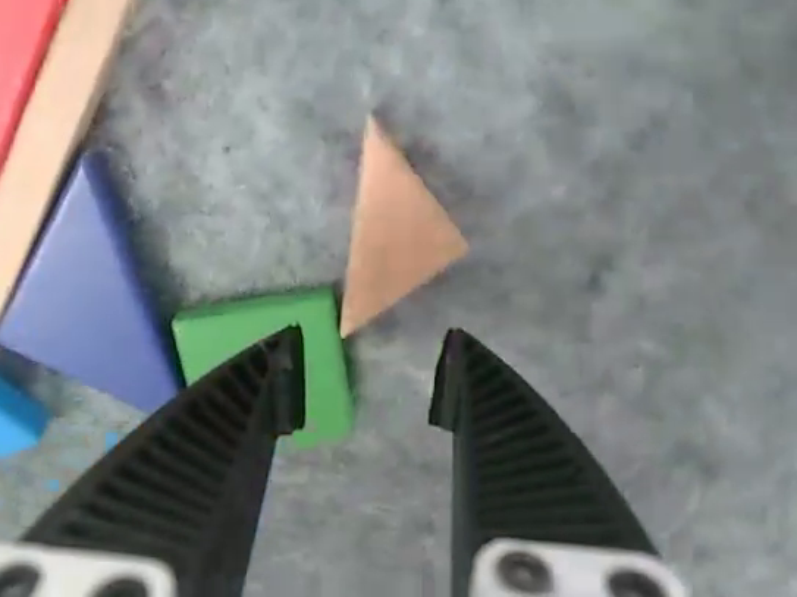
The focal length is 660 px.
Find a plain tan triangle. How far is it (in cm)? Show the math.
Location: (404, 238)
Endpoints: (352, 226), (465, 240)
Apparent size = √((465 − 352)² + (240 − 226)²) = 114 px
Physical size ≈ 2.4 cm
Depth = focal length × physical size ÷ apparent size = 660 × 2.4 ÷ 114 = 13.9 cm
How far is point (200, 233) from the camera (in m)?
0.143
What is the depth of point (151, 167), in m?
0.137
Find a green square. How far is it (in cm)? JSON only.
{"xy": [215, 332], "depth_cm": 14.4}
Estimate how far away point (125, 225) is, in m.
0.140
